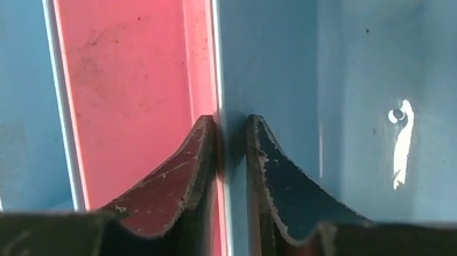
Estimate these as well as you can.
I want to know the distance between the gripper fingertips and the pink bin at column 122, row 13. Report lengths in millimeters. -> 73 mm
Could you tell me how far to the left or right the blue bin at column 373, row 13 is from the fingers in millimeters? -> right 51 mm
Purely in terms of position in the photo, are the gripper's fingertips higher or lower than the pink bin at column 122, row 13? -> lower
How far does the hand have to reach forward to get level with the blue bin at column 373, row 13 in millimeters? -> 42 mm
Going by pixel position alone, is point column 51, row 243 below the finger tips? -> yes
